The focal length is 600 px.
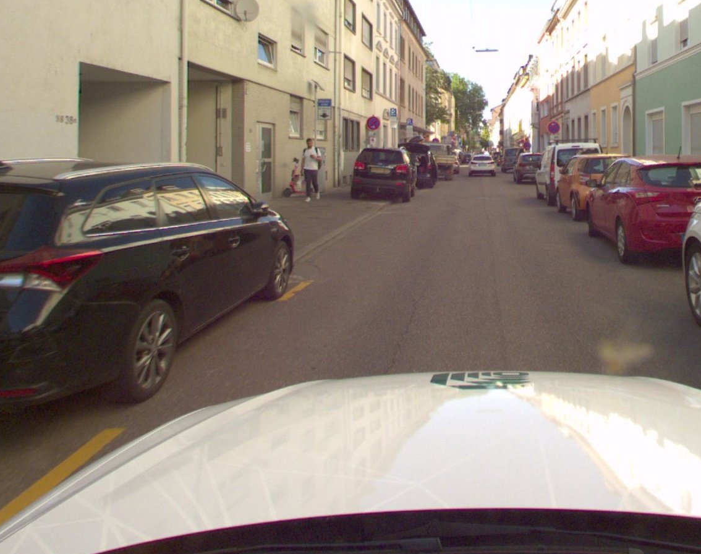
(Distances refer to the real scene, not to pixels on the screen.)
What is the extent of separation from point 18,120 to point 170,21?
4.37 metres

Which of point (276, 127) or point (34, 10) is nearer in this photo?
point (34, 10)

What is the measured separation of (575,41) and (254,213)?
33376mm

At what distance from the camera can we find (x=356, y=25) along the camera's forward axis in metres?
27.5

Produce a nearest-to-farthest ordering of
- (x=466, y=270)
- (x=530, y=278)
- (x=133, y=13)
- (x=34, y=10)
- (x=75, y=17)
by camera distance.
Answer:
(x=530, y=278) < (x=466, y=270) < (x=34, y=10) < (x=75, y=17) < (x=133, y=13)

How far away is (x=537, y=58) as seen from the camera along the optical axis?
5436cm

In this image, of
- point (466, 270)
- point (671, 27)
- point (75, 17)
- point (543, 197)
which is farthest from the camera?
point (543, 197)

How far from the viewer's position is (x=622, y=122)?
22.4 m

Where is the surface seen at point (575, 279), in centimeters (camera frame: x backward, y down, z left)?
(-689, 7, -267)

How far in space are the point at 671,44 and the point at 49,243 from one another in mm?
18063

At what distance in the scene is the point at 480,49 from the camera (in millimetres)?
33050

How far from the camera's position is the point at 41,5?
859 centimetres

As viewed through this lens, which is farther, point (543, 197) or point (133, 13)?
point (543, 197)

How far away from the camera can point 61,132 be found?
30.6 feet

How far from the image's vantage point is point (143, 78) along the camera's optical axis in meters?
11.6

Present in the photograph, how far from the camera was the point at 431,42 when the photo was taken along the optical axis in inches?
2498

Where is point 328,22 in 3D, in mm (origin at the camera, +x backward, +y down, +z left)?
(-22892, -9785, 892)

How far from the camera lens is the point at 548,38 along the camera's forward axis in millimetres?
44851

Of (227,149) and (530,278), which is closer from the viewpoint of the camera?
(530,278)

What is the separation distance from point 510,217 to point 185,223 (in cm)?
999

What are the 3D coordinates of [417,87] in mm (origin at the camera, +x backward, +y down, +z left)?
(-54156, -17219, -6241)

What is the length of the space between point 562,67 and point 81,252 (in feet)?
133

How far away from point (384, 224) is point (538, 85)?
153ft
